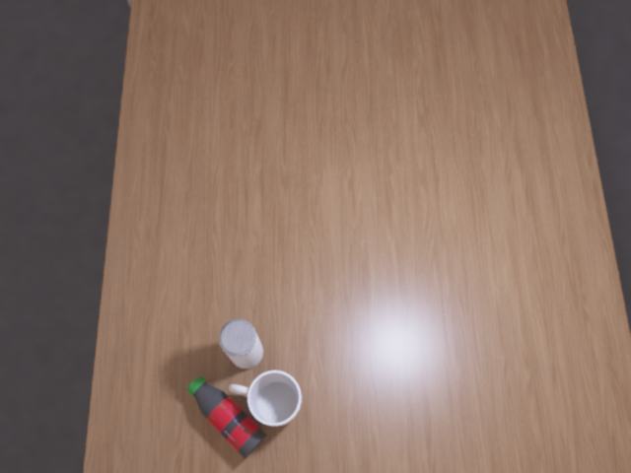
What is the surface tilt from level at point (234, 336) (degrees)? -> 0
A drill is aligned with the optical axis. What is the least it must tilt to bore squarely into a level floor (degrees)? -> 20
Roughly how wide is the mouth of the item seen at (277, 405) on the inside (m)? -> 0.072
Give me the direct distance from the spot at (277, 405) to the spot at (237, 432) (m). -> 0.083
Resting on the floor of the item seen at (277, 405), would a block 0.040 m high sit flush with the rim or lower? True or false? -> true
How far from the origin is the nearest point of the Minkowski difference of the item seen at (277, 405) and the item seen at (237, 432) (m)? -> 0.009
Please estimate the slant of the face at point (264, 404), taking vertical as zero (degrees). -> 90
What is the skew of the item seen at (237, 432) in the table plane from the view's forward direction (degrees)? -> 47
